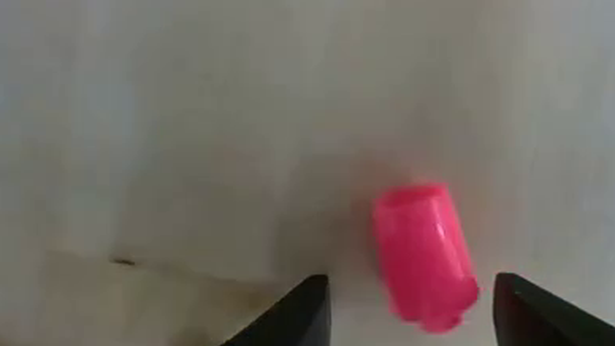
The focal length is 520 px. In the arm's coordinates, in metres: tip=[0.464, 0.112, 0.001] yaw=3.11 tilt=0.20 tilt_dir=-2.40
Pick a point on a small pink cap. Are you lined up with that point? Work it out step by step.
Small pink cap: at (425, 256)
Spot straight below the gripper: (424, 303)
Offset right in the picture ≈ -0.001 m
Offset up in the picture ≈ 0.011 m
Picture right, in the arm's axes = (cos(yaw), sin(yaw)) = (cos(3.11), sin(3.11)) = (-1.000, 0.032)
Picture up, in the arm's axes = (-sin(yaw), cos(yaw)) = (-0.032, -1.000)
Move = offset right × picture right + offset up × picture up = -0.001 × (-1.000, 0.032) + 0.011 × (-0.032, -1.000) = (0.001, -0.011) m
New position = tip + move = (0.464, 0.112) + (0.001, -0.011) = (0.465, 0.101) m
Distance to move = √(0.001² + (-0.011)²) = 0.011 m
Lined up (within 0.02 m)? 0.011 < 0.02, so yes
